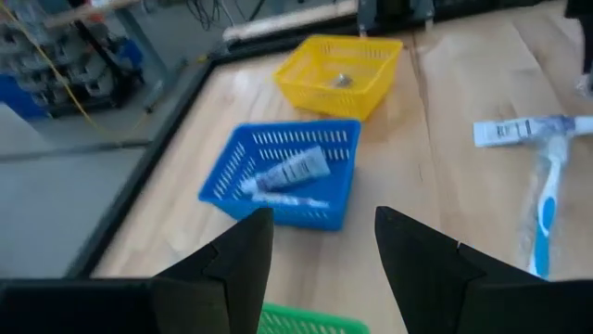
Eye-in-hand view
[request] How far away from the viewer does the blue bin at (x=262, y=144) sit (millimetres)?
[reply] about 371 mm
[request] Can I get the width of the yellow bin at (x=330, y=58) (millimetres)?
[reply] about 158 mm
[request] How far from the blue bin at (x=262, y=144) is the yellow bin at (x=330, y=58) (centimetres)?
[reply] about 19.0 cm
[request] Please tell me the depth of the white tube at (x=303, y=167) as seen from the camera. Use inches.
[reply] about 13.3 in
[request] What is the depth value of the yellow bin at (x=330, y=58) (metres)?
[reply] about 0.462 m
